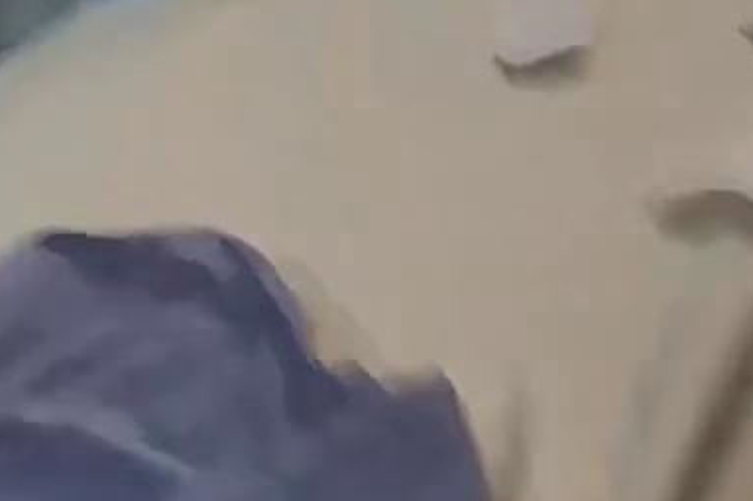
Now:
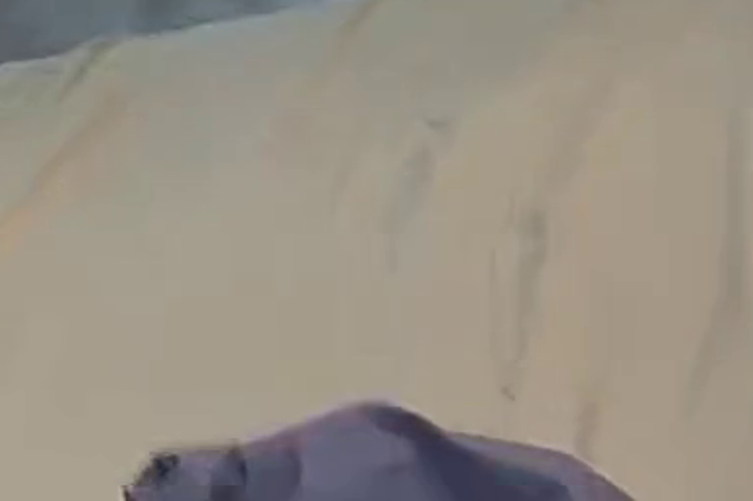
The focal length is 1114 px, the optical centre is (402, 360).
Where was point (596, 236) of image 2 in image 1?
[215, 102]
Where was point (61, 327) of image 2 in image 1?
out of view
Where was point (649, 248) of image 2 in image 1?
[253, 94]
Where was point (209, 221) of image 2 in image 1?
out of view
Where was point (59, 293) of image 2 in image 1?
out of view
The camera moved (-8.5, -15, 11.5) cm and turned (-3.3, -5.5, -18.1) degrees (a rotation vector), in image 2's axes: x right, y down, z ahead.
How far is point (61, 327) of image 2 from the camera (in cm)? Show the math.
Same point in image 1: out of view, so can't triangulate
Estimated depth ~ 57.7 cm
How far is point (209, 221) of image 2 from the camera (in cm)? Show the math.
Same point in image 1: out of view, so can't triangulate
Estimated depth ~ 63.0 cm
